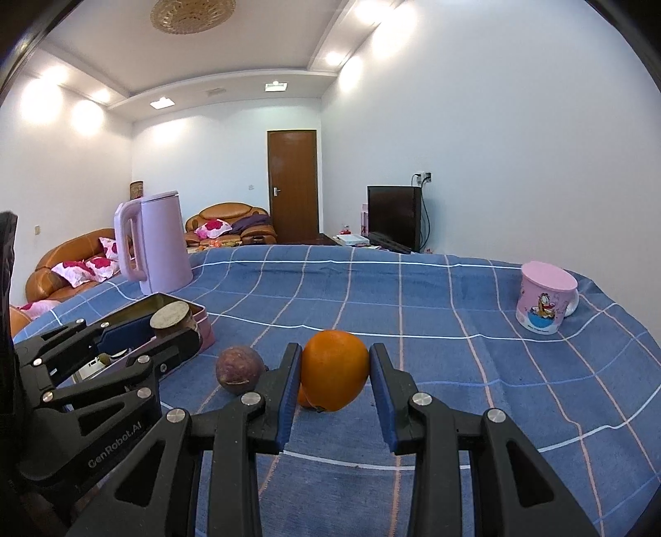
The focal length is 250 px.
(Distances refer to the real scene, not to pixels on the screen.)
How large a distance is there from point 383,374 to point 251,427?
5.2cm

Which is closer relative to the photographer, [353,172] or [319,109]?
[353,172]

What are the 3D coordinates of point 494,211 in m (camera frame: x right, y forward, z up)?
(0.821, 1.064, 0.369)

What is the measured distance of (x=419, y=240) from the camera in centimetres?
161.4

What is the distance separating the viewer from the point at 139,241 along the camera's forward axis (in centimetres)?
40.6

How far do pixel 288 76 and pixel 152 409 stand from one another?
416.6cm

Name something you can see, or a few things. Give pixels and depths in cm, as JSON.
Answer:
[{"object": "blue checked cloth", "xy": [412, 297], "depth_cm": 40.8}, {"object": "orange", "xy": [335, 370], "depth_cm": 10.5}, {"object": "passion fruit", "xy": [239, 369], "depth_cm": 20.3}, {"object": "pink cartoon mug", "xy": [545, 299], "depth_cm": 26.2}]

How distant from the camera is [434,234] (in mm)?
1609

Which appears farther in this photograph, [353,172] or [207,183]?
[207,183]

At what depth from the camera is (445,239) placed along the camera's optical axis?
1.51 meters

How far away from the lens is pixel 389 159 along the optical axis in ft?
6.54

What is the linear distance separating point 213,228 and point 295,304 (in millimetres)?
3372

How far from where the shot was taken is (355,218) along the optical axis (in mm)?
2982

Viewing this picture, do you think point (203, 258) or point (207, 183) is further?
point (207, 183)

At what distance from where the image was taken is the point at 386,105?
1.83 metres

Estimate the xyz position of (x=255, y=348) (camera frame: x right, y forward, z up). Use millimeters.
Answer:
(-95, 292, -77)

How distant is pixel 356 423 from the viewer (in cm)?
18.8

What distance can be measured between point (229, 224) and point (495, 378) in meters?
3.84
